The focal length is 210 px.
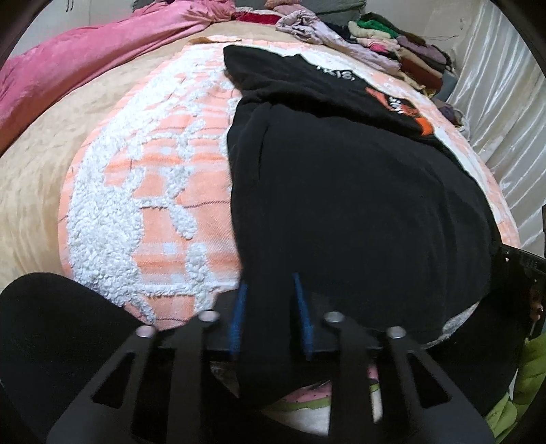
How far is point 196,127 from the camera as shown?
0.160 metres

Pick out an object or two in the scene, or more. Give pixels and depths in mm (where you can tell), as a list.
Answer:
- pink quilt [86,68]
- black garment [358,192]: 148 mm
- pale curtain [505,112]

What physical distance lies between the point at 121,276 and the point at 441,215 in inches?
11.12

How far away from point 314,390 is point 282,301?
32.0cm

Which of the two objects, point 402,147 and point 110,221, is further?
point 402,147

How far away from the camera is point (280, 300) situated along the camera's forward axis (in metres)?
0.104

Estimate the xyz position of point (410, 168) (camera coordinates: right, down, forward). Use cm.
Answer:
(14.7, -6.0, 18.2)

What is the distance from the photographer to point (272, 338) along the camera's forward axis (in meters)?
0.094

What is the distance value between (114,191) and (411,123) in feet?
1.260

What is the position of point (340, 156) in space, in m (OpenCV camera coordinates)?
(0.057, -0.056, 0.160)

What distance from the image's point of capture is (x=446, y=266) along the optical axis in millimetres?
142

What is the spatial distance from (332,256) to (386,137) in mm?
184

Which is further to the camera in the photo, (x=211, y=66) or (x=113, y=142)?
(x=211, y=66)

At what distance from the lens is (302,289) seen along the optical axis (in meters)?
0.099

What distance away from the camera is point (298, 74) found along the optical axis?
0.224m

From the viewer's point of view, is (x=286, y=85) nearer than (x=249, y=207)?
No

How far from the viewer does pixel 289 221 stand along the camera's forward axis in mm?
124

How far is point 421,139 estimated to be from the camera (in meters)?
0.255
